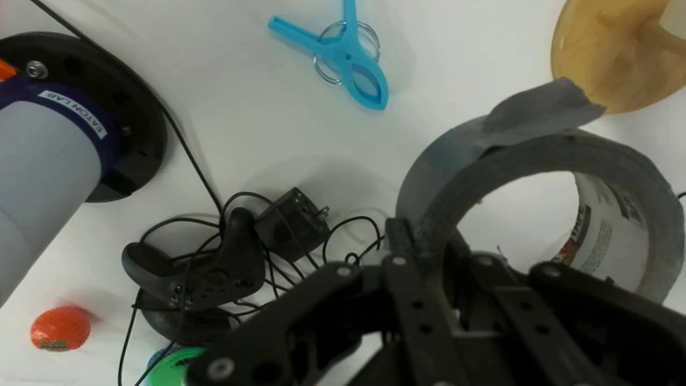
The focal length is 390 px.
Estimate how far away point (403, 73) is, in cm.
36.2
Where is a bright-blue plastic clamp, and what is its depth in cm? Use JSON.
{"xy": [345, 53], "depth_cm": 32.7}
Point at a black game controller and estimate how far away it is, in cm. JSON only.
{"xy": [214, 282], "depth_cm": 42.3}
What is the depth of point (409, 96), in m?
0.376
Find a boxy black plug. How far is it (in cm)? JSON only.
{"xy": [291, 224], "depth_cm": 38.8}
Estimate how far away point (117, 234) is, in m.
0.437
